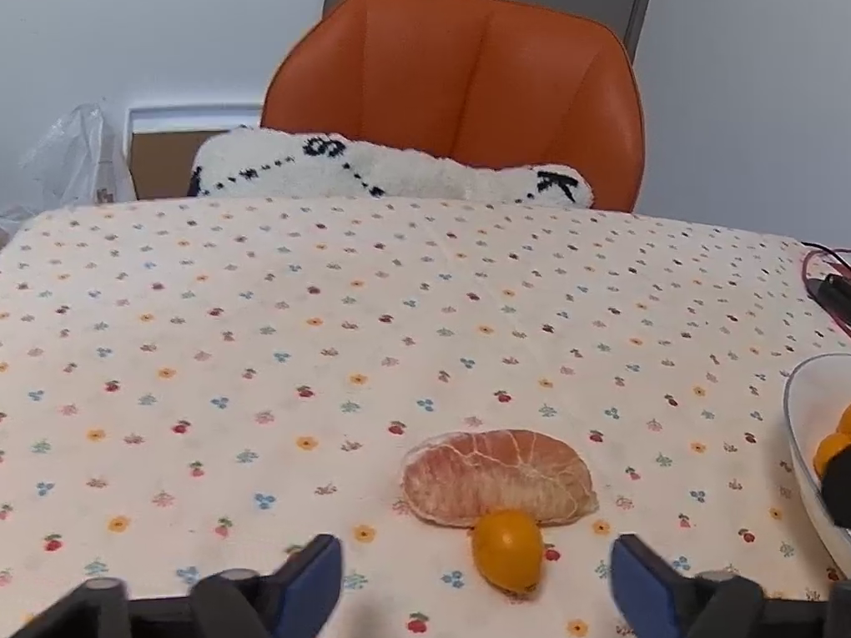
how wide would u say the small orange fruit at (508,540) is 0.023 metres
